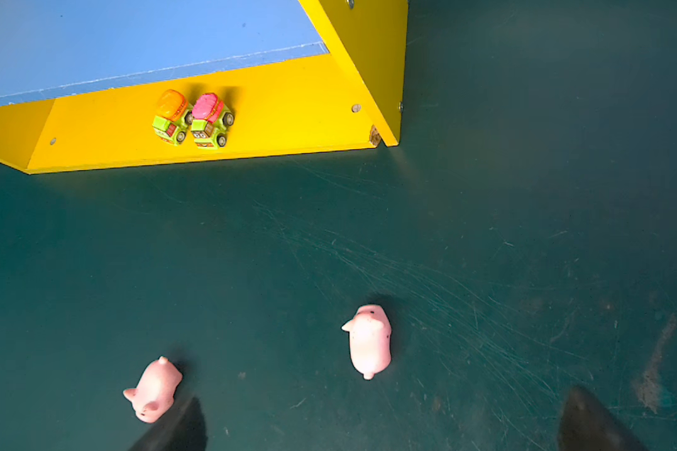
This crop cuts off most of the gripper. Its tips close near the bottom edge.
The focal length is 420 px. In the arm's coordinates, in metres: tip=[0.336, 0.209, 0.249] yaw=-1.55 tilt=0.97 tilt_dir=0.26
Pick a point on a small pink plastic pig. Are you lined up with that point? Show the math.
Small pink plastic pig: at (369, 328)
Where the gripper would land if lowered vertically: (476, 406)
Gap right in the image ≈ -0.068 m
Gap up in the image ≈ 0.048 m
Image right, in the arm's axes = (cos(yaw), sin(yaw)) = (cos(-1.55), sin(-1.55)) = (0.021, -1.000)
Image up, in the arm's axes = (-sin(yaw), cos(yaw)) = (1.000, 0.021)
Move = gap right * image right + gap up * image up = -0.068 * (0.021, -1.000) + 0.048 * (1.000, 0.021) = (0.047, 0.069) m
New position = tip + move = (0.336, 0.209) + (0.047, 0.069) = (0.383, 0.278) m
Length of the move = sqrt(0.047^2 + 0.069^2) = 0.083 m
Lined up (within 0.02 m)? 0.083 >= 0.02, so no
